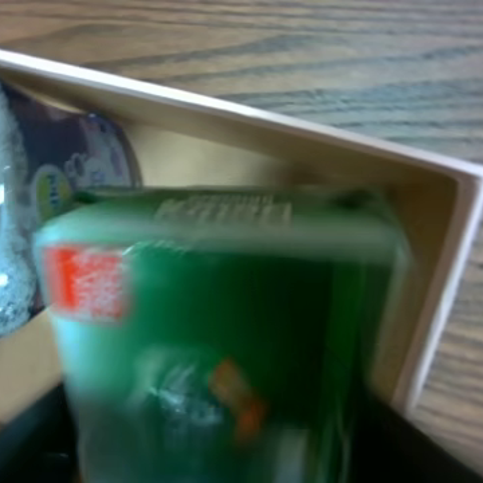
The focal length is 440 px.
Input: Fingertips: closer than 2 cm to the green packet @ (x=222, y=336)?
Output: No.
